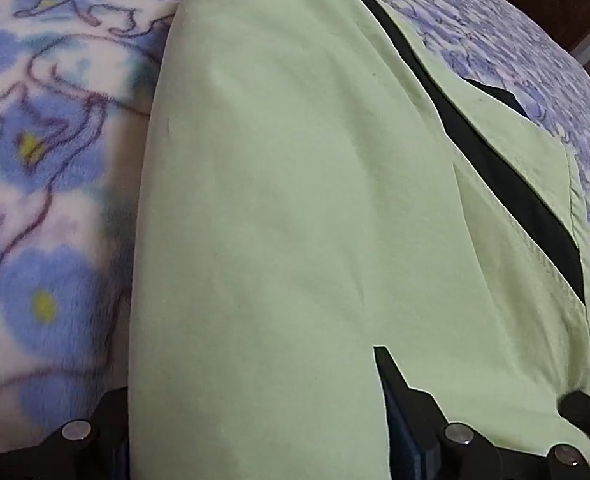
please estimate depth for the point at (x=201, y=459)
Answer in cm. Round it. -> Approximately 6 centimetres
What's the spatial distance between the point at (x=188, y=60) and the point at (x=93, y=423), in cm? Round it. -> Approximately 11 centimetres
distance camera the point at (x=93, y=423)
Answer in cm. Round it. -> Approximately 7 centimetres
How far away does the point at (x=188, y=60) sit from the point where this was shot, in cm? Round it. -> Approximately 12 centimetres
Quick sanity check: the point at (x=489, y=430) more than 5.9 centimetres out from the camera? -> Yes
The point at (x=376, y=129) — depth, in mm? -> Approximately 156 millimetres
